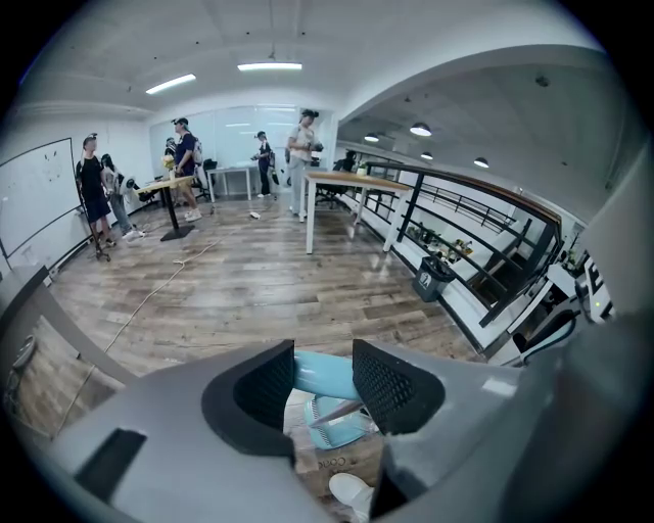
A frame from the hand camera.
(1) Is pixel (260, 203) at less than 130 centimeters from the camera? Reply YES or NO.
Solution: NO.
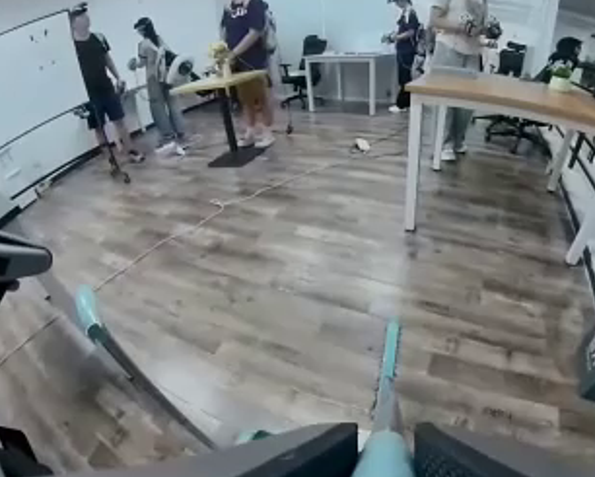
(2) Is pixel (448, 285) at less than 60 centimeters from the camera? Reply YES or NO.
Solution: NO.
